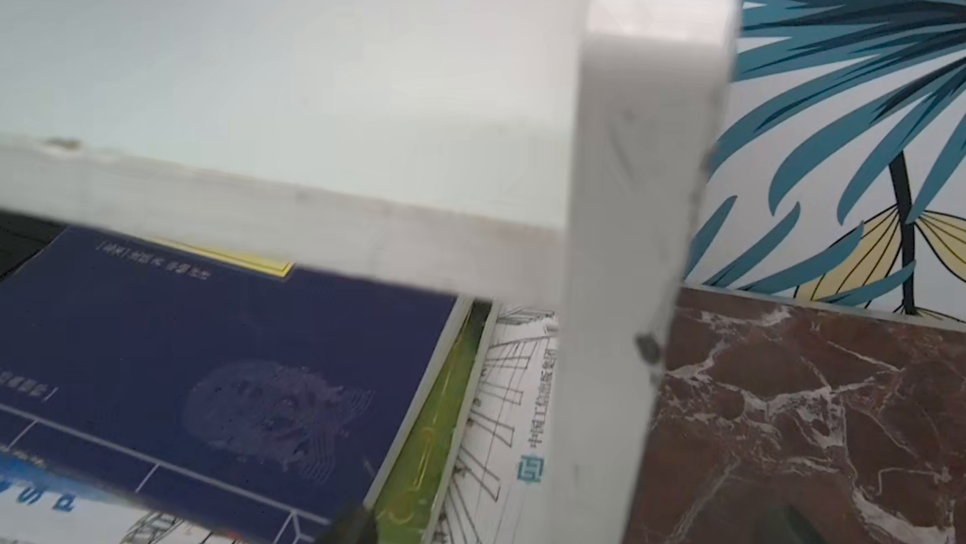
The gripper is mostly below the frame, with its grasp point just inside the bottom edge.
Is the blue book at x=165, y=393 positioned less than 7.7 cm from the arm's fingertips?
no
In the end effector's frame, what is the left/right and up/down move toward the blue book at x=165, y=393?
14.4 cm to the left; 5.8 cm down
